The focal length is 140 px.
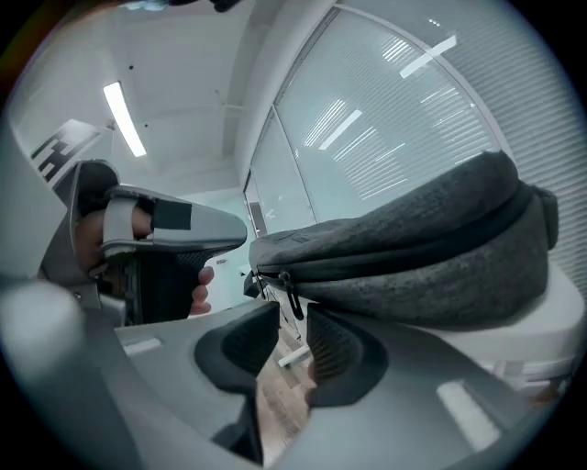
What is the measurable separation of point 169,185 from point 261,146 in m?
2.42

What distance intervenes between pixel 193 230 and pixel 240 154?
3.19 meters

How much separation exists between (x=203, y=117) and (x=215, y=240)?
3.22m

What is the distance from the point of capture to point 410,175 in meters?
0.47

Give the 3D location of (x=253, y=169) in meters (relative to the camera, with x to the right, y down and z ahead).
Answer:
(-0.684, -1.087, 2.166)

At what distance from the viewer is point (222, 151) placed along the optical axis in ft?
9.49

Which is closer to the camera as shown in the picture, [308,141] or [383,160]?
[383,160]

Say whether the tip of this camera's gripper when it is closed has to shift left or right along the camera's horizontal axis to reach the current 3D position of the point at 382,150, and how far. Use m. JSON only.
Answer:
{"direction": "right", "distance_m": 0.433}

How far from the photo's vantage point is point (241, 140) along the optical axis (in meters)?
2.34

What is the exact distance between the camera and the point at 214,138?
2411mm

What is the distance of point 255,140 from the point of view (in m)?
1.77

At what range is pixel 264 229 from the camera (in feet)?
9.79

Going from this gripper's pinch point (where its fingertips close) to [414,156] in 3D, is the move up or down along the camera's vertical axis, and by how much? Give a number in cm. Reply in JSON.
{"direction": "up", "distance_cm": 38.1}

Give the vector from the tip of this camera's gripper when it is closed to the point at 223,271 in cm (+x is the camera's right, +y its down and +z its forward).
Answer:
(-142.6, 70.3, 247.4)

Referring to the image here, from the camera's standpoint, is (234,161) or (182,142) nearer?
(182,142)

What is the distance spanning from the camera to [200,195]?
2.66 metres

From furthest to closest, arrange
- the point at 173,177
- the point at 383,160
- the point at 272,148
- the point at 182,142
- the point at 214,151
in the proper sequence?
1. the point at 214,151
2. the point at 173,177
3. the point at 182,142
4. the point at 272,148
5. the point at 383,160

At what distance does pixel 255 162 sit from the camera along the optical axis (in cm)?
201.4

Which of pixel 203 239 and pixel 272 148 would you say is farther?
pixel 272 148

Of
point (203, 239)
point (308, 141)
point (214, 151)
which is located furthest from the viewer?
point (214, 151)

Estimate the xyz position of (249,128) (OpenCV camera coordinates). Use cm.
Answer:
(-70.8, -169.2, 184.9)

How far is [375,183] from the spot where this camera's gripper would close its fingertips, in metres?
0.74

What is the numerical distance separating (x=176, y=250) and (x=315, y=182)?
1048 mm

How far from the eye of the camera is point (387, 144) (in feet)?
1.68

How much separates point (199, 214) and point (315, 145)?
1.06 m

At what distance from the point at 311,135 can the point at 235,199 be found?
2.57 m

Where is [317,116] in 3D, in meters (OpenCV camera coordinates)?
(0.166, -0.828, 0.797)
